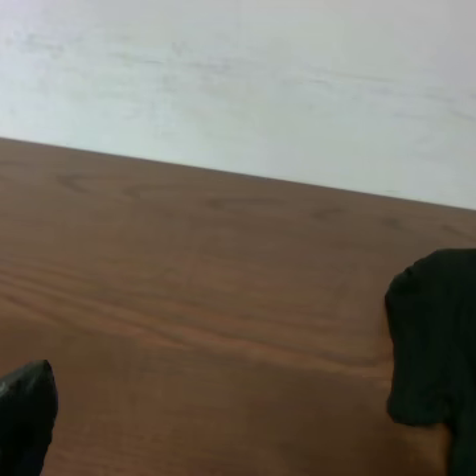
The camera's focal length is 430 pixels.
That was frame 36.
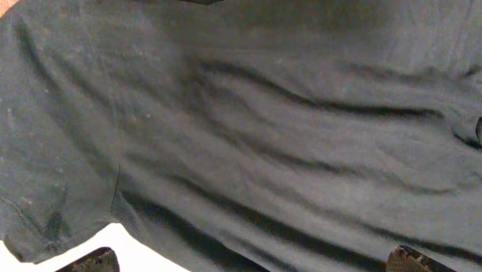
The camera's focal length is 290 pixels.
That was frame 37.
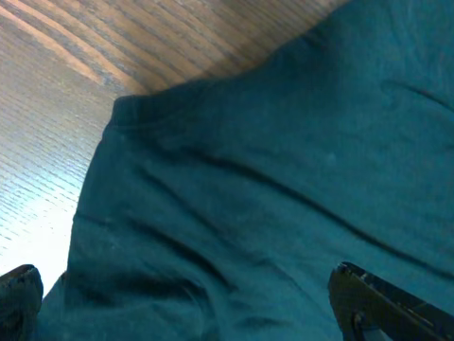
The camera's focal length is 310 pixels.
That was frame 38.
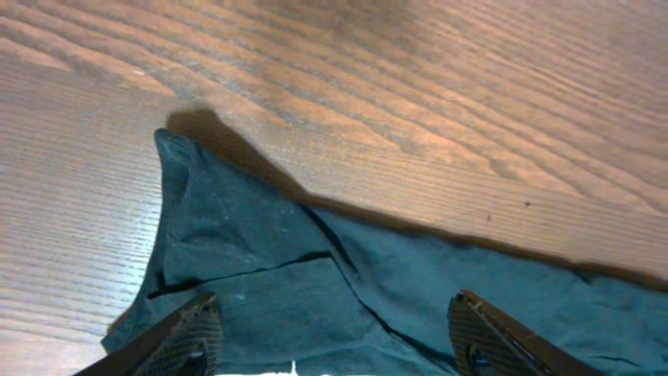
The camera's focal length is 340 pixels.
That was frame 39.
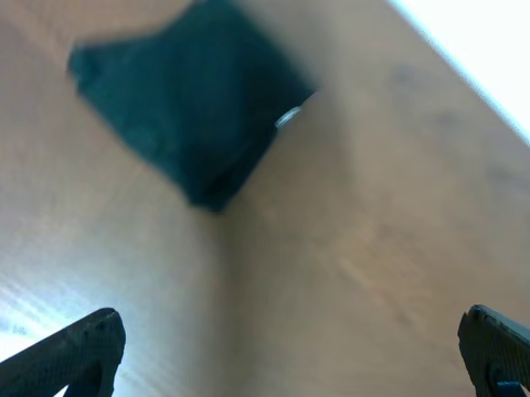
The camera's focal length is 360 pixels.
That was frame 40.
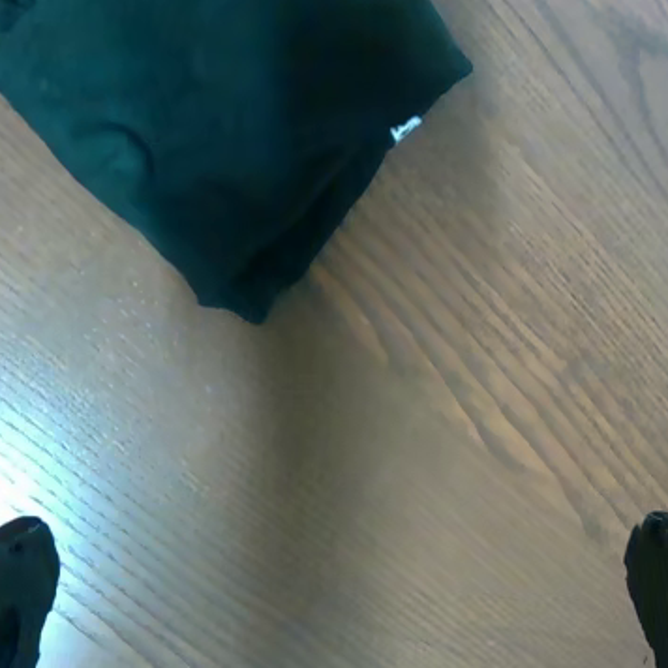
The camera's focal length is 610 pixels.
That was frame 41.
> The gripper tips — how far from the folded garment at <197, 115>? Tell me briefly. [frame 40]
26.0cm, roughly.
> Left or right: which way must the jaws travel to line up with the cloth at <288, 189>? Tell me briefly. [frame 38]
The cloth at <288, 189>? right.
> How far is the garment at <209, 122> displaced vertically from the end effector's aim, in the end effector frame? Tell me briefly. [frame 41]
3.9cm up relative to the gripper axis.
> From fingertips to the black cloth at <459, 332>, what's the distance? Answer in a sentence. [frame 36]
I estimate 26.8cm.
